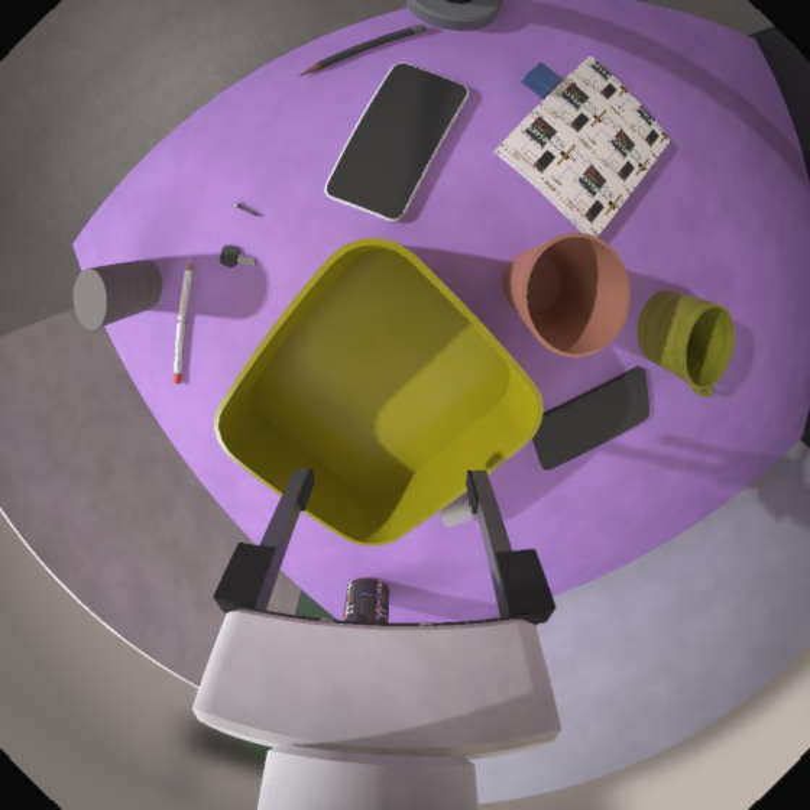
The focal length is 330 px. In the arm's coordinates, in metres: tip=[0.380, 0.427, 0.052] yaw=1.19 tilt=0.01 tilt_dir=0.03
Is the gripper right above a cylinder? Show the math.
Cylinder: at (116, 292)
Spot straight below the gripper: (395, 391)
Offset right in the image ≈ -0.247 m
Offset up in the image ≈ 0.126 m
Image right, in the arm's axes = (cos(yaw), sin(yaw)) = (cos(1.19), sin(1.19)) = (0.372, 0.928)
Image up, in the arm's axes = (-sin(yaw), cos(yaw)) = (-0.928, 0.372)
Move = offset right × image right + offset up × image up = -0.247 × (0.372, 0.928) + 0.126 × (-0.928, 0.372) = (-0.209, -0.182) m
Target = tip + move = (0.380, 0.427) + (-0.209, -0.182) = (0.171, 0.245) m
Distance to move = √((-0.209)² + (-0.182)²) = 0.277 m
Lined up (within 0.02 m)? 0.277 ≥ 0.02, so no
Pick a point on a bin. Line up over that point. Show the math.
Bin: at (376, 395)
Spot straight below the gripper: (395, 391)
Offset right in the image ≈ -0.019 m
Offset up in the image ≈ -0.004 m
Image right, in the arm's axes = (cos(yaw), sin(yaw)) = (cos(1.19), sin(1.19)) = (0.372, 0.928)
Image up, in the arm's axes = (-sin(yaw), cos(yaw)) = (-0.928, 0.372)
Move = offset right × image right + offset up × image up = -0.019 × (0.372, 0.928) + (-0.004) × (-0.928, 0.372) = (-0.003, -0.019) m
Target = tip + move = (0.380, 0.427) + (-0.003, -0.019) = (0.377, 0.408) m
Distance to move = √((-0.003)² + (-0.019)²) = 0.019 m
Lined up already (within 0.02 m)? 0.019 < 0.02, so yes
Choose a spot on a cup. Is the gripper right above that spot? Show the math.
Cup: at (570, 292)
Spot straight below the gripper: (395, 391)
Offset right in the image ≈ 0.155 m
Offset up in the image ≈ 0.104 m
Image right, in the arm's axes = (cos(yaw), sin(yaw)) = (cos(1.19), sin(1.19)) = (0.372, 0.928)
Image up, in the arm's axes = (-sin(yaw), cos(yaw)) = (-0.928, 0.372)
Move = offset right × image right + offset up × image up = 0.155 × (0.372, 0.928) + 0.104 × (-0.928, 0.372) = (-0.039, 0.183) m
Target = tip + move = (0.380, 0.427) + (-0.039, 0.183) = (0.341, 0.610) m
Distance to move = √((-0.039)² + 0.183²) = 0.187 m
Lined up (within 0.02 m)? 0.187 ≥ 0.02, so no
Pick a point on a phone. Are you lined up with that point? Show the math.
Phone: at (592, 418)
Spot straight below the gripper: (395, 391)
Offset right in the image ≈ 0.215 m
Offset up in the image ≈ -0.028 m
Image right, in the arm's axes = (cos(yaw), sin(yaw)) = (cos(1.19), sin(1.19)) = (0.372, 0.928)
Image up, in the arm's axes = (-sin(yaw), cos(yaw)) = (-0.928, 0.372)
Move = offset right × image right + offset up × image up = 0.215 × (0.372, 0.928) + (-0.028) × (-0.928, 0.372) = (0.106, 0.189) m
Target = tip + move = (0.380, 0.427) + (0.106, 0.189) = (0.486, 0.616) m
Distance to move = √(0.106² + 0.189²) = 0.217 m
Lined up (within 0.02 m)? 0.217 ≥ 0.02, so no
